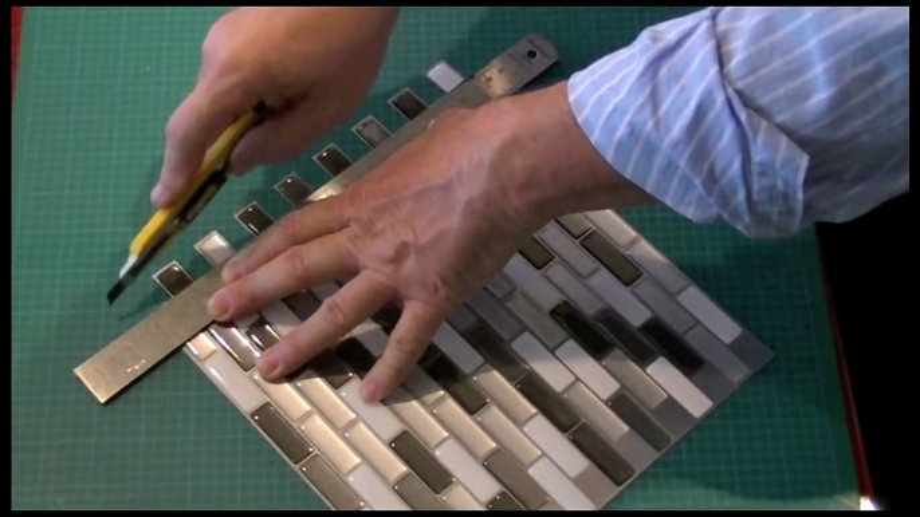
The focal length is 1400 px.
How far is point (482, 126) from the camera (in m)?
0.669
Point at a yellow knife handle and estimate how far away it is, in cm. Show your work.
Location: (200, 178)
Edges: (130, 255), (255, 111)
Apparent span = sqrt((255 - 130)^2 + (255 - 111)^2) = 191 px
Physical span ≈ 9.7 cm
Depth = focal length * physical span / apparent span = 1400 * 9.7 / 191 = 71.1 cm
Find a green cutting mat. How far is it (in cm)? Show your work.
Location: (185, 417)
Edges: (18, 223), (836, 370)
Apparent span = sqrt((836 - 18)^2 + (370 - 223)^2) = 831 px
Physical span ≈ 45.3 cm
Depth = focal length * physical span / apparent span = 1400 * 45.3 / 831 = 76.3 cm
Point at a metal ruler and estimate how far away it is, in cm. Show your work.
Location: (195, 296)
Edges: (86, 385), (545, 39)
Apparent span = sqrt((545 - 86)^2 + (385 - 39)^2) = 575 px
Physical span ≈ 30.6 cm
Depth = focal length * physical span / apparent span = 1400 * 30.6 / 575 = 74.5 cm
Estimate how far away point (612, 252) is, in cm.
76.8
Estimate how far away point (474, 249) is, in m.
0.684
